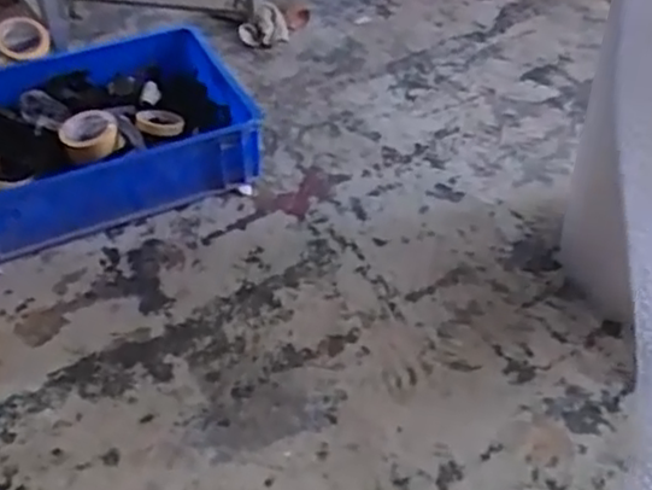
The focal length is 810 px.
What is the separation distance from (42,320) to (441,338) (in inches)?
26.61

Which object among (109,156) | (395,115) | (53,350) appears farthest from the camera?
(395,115)

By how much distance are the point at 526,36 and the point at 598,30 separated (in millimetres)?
199

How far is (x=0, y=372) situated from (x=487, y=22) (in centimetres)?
151.0

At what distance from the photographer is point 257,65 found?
2.022 metres

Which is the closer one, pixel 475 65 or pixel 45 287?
pixel 45 287

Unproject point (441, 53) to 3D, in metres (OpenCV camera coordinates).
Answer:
(0.286, -0.472, 1.980)

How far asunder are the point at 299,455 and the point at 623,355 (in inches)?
20.76

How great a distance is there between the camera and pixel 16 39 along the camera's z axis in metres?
1.766

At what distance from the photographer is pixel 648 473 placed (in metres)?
1.109

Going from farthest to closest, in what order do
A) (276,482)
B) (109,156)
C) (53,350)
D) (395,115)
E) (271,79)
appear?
1. (271,79)
2. (395,115)
3. (109,156)
4. (53,350)
5. (276,482)

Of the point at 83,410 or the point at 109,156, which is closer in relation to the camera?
the point at 83,410

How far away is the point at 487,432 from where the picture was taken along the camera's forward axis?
3.835 ft

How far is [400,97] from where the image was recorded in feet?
6.107

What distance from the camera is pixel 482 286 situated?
1.396 metres

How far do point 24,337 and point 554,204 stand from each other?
96.5 centimetres

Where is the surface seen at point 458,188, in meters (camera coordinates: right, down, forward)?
(0.262, -0.111, 1.590)

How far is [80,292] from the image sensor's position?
56.63 inches

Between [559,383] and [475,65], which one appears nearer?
[559,383]

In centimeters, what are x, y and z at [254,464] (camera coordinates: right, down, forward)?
(-10.0, 30.9, 115.0)

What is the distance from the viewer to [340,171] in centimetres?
164.4

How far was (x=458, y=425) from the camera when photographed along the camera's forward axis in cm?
117.8

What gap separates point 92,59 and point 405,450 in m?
1.214
